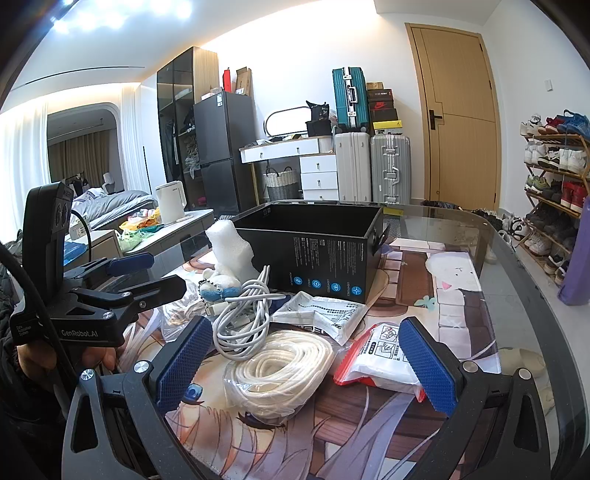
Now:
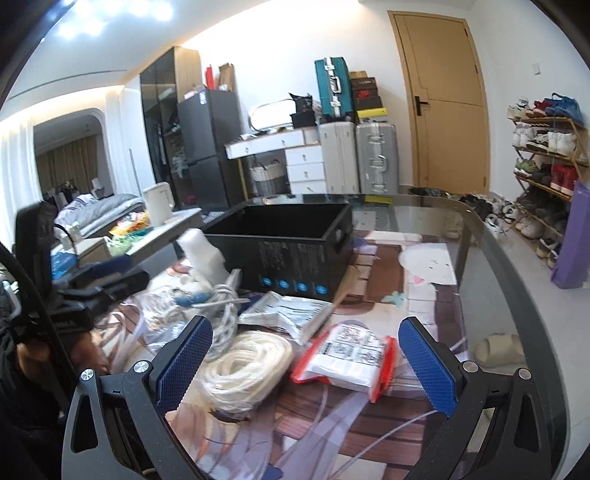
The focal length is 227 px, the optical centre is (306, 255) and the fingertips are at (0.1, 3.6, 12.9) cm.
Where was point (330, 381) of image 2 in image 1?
[374, 382]
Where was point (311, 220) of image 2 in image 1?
[347, 220]
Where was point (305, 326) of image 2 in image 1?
[344, 326]
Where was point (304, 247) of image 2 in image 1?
[344, 245]
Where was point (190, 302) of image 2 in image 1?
[219, 296]
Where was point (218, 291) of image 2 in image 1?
[249, 287]
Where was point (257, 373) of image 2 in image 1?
[299, 374]
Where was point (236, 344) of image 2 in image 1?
[268, 343]
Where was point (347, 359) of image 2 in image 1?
[394, 358]
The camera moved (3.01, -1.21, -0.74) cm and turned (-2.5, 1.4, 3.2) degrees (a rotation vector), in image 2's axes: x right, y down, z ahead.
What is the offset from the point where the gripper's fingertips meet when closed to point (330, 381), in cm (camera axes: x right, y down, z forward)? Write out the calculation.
Same point in image 1: (374, 382)
Lens distortion: too large to triangulate
Depth: about 14.5 cm
Right of the camera: about 1.7 cm
Down from the camera: about 9.0 cm
Offset = (right, down, depth) - fingertips = (1.7, 9.0, 14.5) - (0.1, 3.6, 12.9) = (1.6, 5.4, 1.6) cm
Is that point where the fingertips would close? no
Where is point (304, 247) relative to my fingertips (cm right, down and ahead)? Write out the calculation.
Same point in image 1: (344, 245)
Lens distortion: small
Corrected for the turn = (344, 245) rotated by (2.5, -1.4, -3.2) degrees = (338, 233)
Shift in x = 338 - 304 = 34 px
Pixels from centre = 338 - 306 = 32 px
Depth = (focal length * move right - pixels from centre * move ahead) / shift = (227 * 3.01 - 32 * (-0.74)) / 34 = (683.27 - (-23.68)) / 34 = 706.95 / 34 = 20.8 cm
Right of the camera = (x - centre x) * depth / focal length = (304 - 306) * 20.8 / 227 = -0.2 cm
Down from the camera = (y - centre y) * depth / focal length = (247 - 255) * 20.8 / 227 = -0.7 cm
Offset = (right, down, depth) - fingertips = (-0.2, -0.7, 20.8) - (0.1, 3.6, 12.9) = (-0.3, -4.3, 7.9) cm
Is that point where the fingertips would close? no
